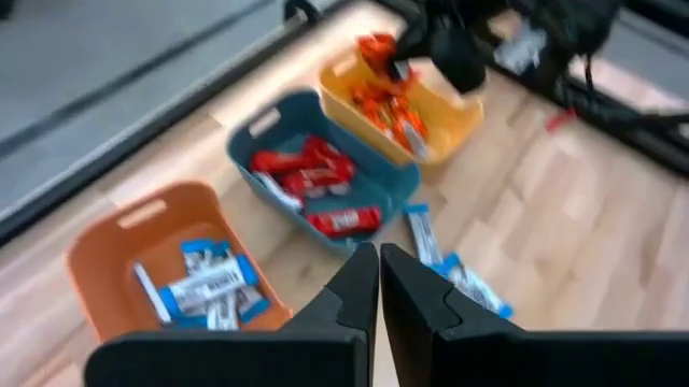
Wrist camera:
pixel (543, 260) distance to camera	44.8 centimeters
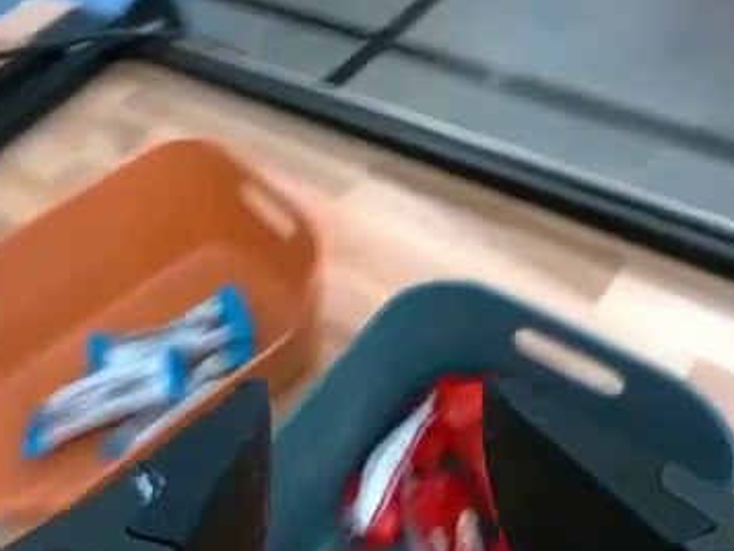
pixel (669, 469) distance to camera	7.5 centimeters
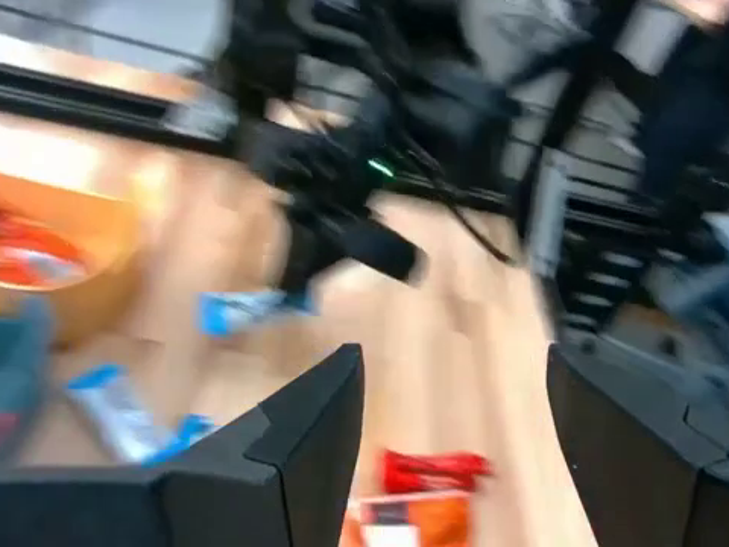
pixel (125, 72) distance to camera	69.9 centimeters
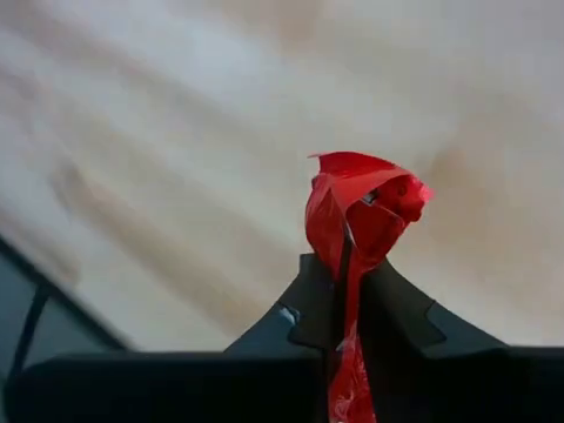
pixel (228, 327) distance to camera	25.2 centimeters
